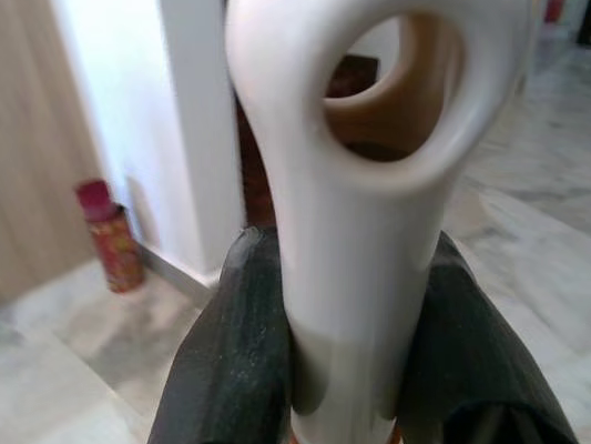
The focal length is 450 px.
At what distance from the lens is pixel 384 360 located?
6.5 centimetres

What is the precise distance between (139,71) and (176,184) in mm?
241

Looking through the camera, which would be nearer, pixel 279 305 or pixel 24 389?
pixel 279 305

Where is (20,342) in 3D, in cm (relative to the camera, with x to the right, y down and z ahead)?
(-63.9, 28.0, 106.4)

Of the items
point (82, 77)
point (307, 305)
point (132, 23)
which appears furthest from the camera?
point (82, 77)

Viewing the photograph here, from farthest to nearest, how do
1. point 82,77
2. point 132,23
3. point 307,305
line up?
point 82,77 > point 132,23 > point 307,305

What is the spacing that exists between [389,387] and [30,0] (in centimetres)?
119.7

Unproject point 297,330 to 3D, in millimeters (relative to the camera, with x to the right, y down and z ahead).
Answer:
(0, 16, 66)

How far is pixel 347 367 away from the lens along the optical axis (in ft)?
0.216

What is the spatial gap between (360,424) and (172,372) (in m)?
0.032

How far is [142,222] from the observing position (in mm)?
1204

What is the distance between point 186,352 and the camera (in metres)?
0.073

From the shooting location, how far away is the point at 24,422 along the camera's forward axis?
89.5 centimetres

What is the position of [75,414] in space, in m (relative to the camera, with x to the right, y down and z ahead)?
(-0.434, 0.381, 0.904)

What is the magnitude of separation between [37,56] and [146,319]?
0.657 meters

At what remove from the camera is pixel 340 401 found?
71 millimetres

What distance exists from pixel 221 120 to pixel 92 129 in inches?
16.58

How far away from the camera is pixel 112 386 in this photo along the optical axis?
0.954m

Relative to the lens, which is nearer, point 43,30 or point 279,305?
point 279,305

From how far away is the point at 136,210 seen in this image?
3.917 feet

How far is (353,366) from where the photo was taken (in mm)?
66

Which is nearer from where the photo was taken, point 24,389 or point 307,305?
point 307,305
